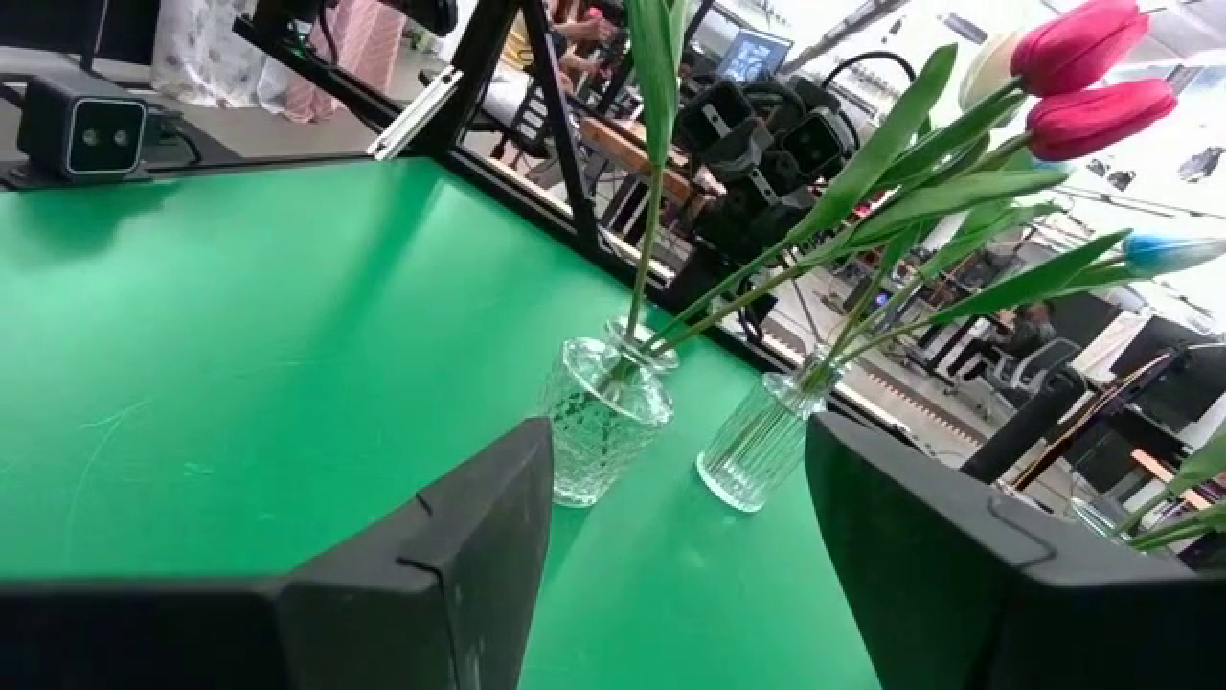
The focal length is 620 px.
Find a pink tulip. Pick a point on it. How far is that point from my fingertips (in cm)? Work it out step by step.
Where the fingertips would meet: at (669, 448), depth ≈ 10.9 cm
Pink tulip: at (1083, 121), depth ≈ 24.8 cm
Forward = object depth − fingertip depth = 24.8 − 10.9 = 13.9 cm
Right of the fingertips ≈ 18.1 cm
Down from the fingertips ≈ -10.8 cm
Total distance = √(forward² + right² + down²) = √(13.9² + 18.1² + (-10.8)²) = 25.2 cm
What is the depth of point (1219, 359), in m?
3.353
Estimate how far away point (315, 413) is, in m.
0.313
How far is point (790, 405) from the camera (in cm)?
42.0
